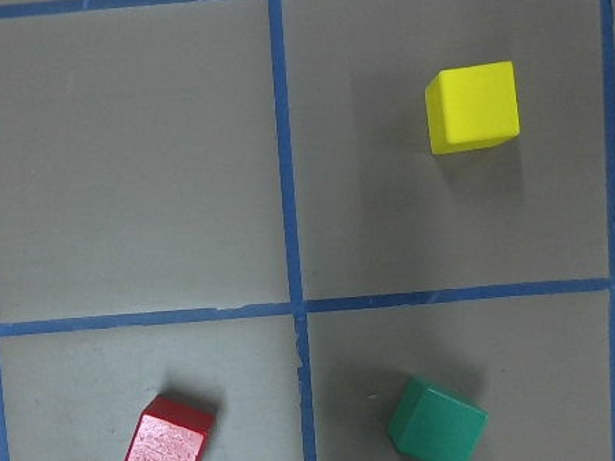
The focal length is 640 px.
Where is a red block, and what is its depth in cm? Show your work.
Position in the image: (168, 443)
Opposite edges: (136, 432), (202, 456)
Apparent size = √((202 − 136)² + (456 − 432)²) = 70 px
Real size ≈ 5.0 cm
Depth = focal length × real size ÷ apparent size = 640 × 5.0 ÷ 70 = 45.7 cm
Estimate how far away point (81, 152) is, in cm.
48.4
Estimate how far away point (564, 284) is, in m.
0.488
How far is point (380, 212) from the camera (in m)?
0.485
